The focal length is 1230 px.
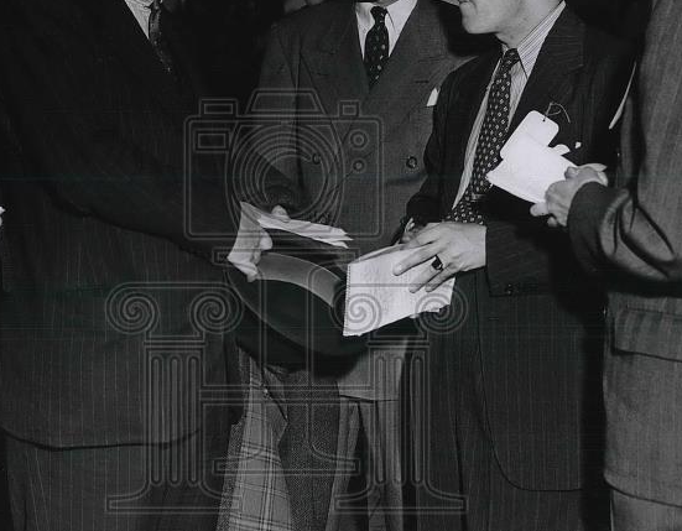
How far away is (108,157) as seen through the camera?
8.40 ft

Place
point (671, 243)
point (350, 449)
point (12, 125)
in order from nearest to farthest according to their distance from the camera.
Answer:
point (671, 243) → point (12, 125) → point (350, 449)

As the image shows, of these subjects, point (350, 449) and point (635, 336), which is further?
point (350, 449)

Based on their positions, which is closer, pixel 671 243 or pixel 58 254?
pixel 671 243

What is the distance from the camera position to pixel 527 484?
9.11 ft

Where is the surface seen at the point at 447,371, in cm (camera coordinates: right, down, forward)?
(25, 25, 291)

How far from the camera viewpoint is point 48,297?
269 centimetres

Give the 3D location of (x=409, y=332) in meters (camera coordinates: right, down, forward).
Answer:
(0.16, 0.16, 3.01)

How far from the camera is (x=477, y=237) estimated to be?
9.04 ft

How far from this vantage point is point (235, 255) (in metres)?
2.77

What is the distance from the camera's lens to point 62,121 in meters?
2.54

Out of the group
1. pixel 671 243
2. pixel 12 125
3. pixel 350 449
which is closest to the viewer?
pixel 671 243

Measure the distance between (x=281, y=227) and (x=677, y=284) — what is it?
952 millimetres

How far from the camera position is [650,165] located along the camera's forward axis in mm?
2195

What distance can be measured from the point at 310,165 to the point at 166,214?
1.79 feet

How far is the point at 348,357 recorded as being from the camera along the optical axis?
3.00 m

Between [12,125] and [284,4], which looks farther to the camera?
[284,4]

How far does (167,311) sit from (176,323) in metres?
0.04

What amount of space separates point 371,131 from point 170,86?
1.97 ft

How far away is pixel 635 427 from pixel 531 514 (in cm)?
50

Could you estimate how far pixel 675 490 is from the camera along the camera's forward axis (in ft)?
7.82

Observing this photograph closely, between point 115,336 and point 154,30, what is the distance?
677 millimetres

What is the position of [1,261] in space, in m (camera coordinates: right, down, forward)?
(-0.76, -0.01, 2.75)
